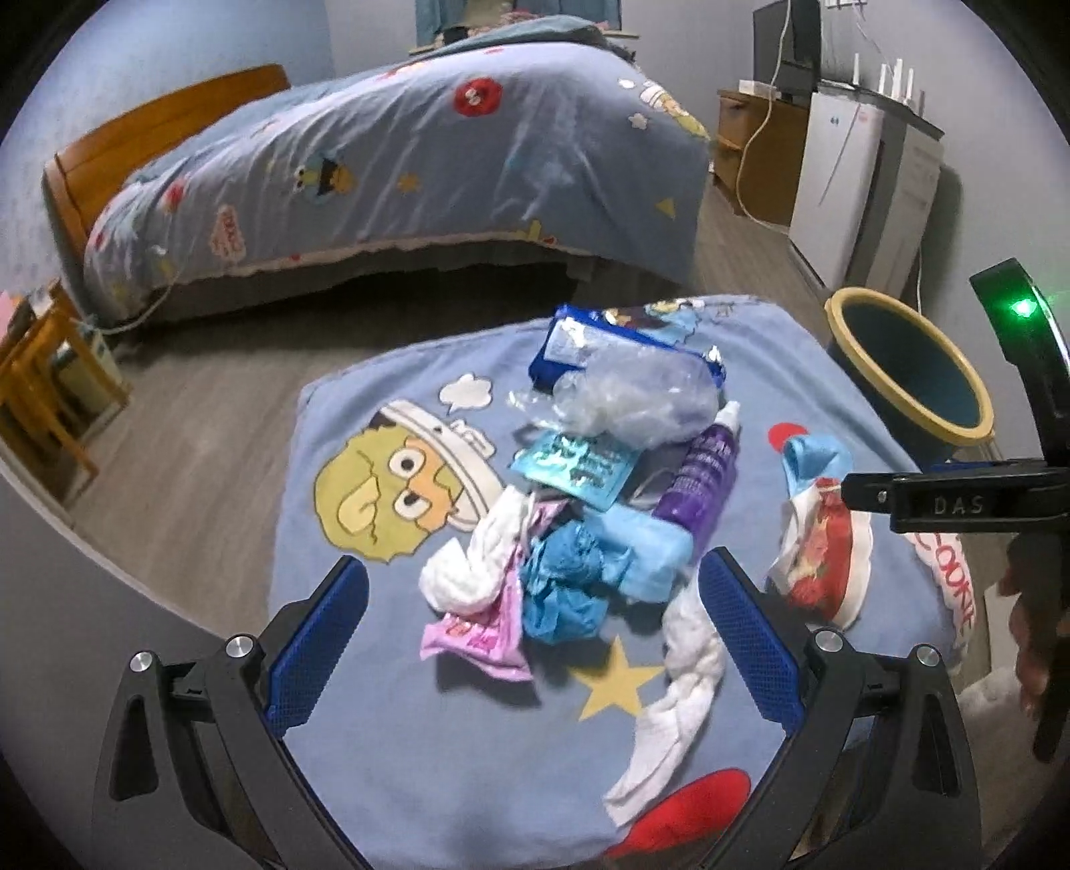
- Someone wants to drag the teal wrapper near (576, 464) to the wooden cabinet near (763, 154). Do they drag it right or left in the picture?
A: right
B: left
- A
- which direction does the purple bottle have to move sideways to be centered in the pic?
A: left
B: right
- A
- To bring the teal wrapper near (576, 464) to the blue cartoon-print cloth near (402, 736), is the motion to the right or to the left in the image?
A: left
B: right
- A
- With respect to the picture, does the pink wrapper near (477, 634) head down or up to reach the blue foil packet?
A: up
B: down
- A
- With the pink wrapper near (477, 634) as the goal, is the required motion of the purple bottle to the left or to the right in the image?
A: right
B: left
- B
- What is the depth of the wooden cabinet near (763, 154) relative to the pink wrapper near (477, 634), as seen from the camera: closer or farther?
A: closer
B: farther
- B
